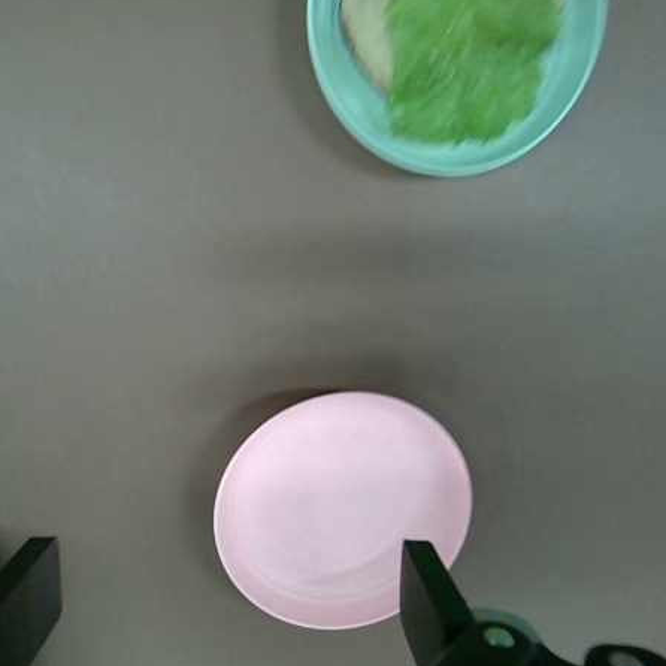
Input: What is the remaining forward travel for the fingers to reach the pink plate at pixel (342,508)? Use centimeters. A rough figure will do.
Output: About 29 centimeters.
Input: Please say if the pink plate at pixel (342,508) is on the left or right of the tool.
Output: The pink plate at pixel (342,508)? right.
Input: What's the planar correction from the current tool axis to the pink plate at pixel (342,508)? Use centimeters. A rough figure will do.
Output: You'd move 7 centimeters to the right and 8 centimeters down.
